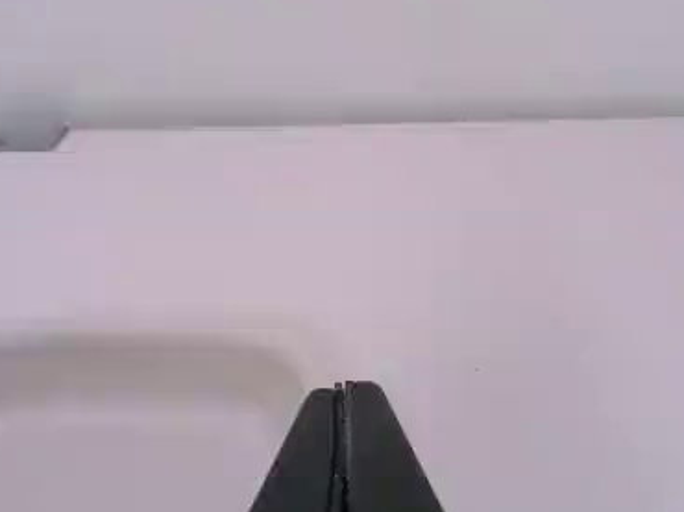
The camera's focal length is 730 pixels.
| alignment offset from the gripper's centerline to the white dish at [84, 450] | left: 115 mm and down: 179 mm |
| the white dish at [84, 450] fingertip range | 265 mm |
